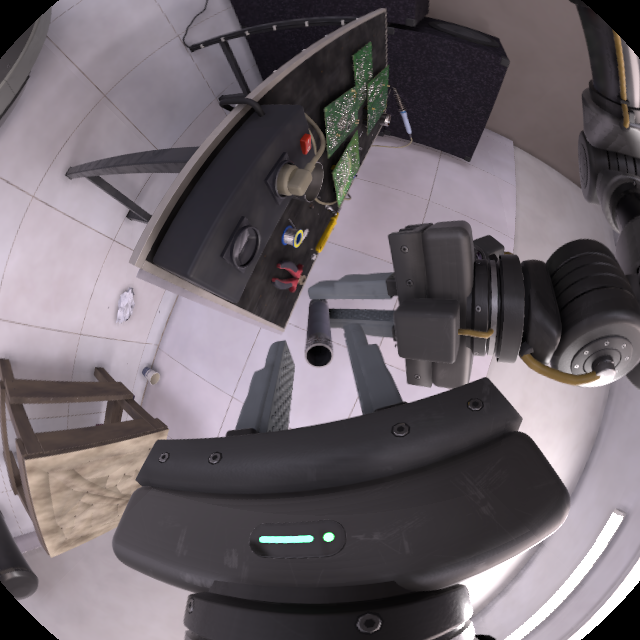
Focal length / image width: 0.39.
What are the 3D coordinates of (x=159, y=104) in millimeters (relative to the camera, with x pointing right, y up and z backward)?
(-620, 833, -556)

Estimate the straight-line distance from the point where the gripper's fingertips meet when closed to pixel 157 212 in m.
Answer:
0.202

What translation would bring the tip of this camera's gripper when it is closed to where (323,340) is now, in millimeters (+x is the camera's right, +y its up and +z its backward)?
(3, 4, 8)

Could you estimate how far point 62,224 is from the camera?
459 millimetres

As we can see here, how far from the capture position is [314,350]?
162mm

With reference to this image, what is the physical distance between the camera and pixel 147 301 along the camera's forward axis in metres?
0.989

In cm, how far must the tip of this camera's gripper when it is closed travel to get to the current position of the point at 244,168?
18.3

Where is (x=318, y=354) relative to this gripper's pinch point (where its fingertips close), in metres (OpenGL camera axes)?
(0.000, -0.006, -0.007)

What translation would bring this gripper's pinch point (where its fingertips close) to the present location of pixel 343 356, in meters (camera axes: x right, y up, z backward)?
(0.096, -0.132, -0.846)

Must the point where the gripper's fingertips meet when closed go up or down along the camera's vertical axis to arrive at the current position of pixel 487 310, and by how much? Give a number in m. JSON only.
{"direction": "up", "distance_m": 0.021}

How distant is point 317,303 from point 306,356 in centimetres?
6.8

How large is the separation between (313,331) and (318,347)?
1.6 cm

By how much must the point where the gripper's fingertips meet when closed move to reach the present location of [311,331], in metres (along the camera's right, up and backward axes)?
(-0.004, 0.009, -0.005)

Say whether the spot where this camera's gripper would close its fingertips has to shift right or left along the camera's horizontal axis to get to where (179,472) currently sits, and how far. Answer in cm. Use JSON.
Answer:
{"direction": "left", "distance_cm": 3.9}

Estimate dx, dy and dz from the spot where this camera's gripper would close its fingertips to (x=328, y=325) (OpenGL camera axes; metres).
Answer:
(0.007, 0.012, -0.018)

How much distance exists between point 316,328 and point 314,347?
0.049ft

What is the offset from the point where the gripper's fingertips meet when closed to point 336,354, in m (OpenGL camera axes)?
(0.068, -0.124, -0.852)

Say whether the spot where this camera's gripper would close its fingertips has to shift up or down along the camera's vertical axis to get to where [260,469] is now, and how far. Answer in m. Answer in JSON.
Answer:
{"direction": "down", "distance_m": 0.021}

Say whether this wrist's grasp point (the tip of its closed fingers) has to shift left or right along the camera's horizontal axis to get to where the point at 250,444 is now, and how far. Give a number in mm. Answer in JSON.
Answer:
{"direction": "left", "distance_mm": 18}

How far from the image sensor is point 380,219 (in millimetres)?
1077
